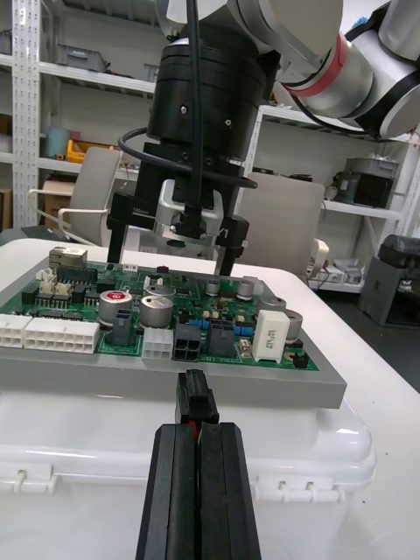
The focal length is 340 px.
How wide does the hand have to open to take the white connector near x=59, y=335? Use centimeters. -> around 1.5 cm
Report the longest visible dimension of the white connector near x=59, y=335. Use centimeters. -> around 3.2 cm
